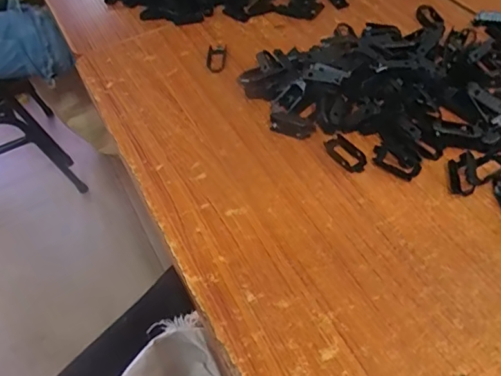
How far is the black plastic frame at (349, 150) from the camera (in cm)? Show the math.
Edge pixels: (328, 140), (363, 170)
Physical size ≈ 4.8 cm
Apparent size = sqrt((363 - 328)^2 + (170 - 140)^2) = 46 px
Focal length ≈ 480 px
Depth = focal length * physical size / apparent size = 480 * 4.8 / 46 = 50.1 cm
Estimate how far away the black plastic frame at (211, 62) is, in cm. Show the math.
Edge pixels: (217, 46), (217, 73)
Physical size ≈ 3.5 cm
Apparent size = 73 - 46 = 27 px
Depth = focal length * physical size / apparent size = 480 * 3.5 / 27 = 62.2 cm
